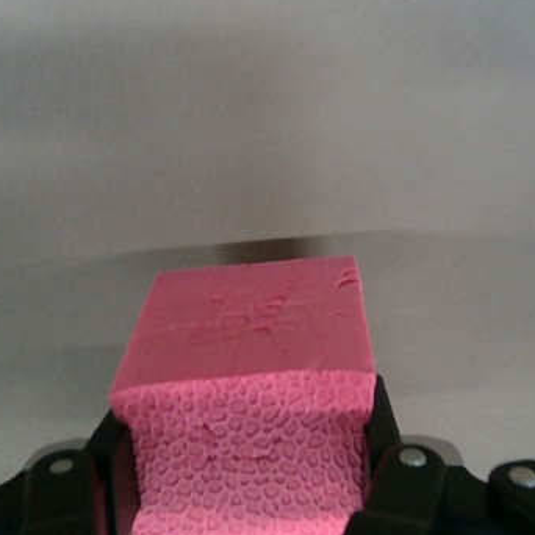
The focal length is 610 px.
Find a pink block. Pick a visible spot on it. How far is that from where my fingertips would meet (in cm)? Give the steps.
Where the fingertips would meet: at (255, 402), depth ≈ 16.4 cm
Pink block: at (244, 390), depth ≈ 12.7 cm
Ahead = object depth - fingertip depth = 12.7 - 16.4 = -3.7 cm
Right of the fingertips ≈ 0.0 cm
Down from the fingertips ≈ -1.6 cm
Total distance = √(ahead² + right² + down²) = √((-3.7)² + 0.0² + (-1.6)²) = 4.0 cm
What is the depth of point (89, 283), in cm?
21.4
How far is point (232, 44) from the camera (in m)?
0.19
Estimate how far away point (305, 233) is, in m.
0.21
